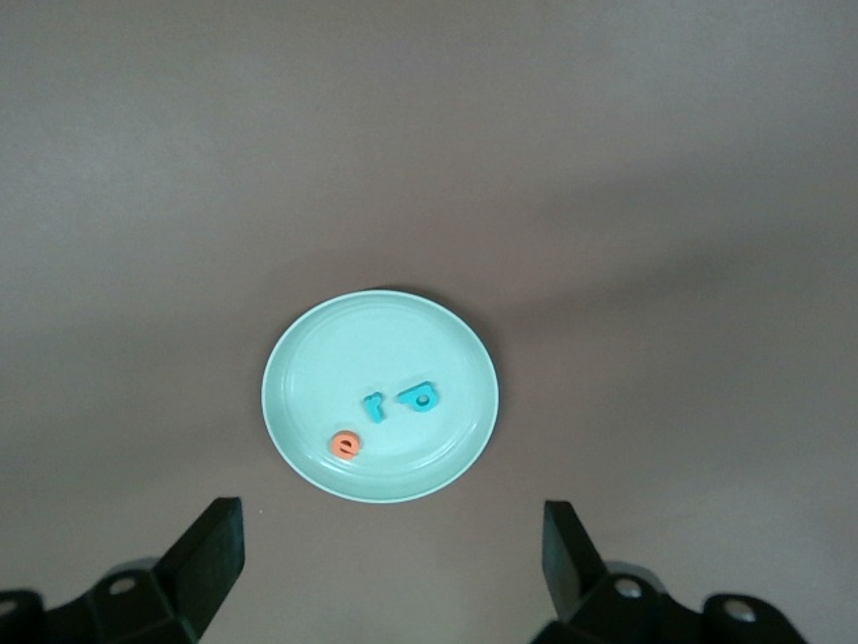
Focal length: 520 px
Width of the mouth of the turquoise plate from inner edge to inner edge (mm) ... 189 millimeters
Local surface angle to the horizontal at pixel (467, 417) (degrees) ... 22°
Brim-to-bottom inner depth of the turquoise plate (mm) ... 18 millimeters
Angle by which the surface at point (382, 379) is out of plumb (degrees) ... 90°
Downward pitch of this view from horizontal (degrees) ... 72°
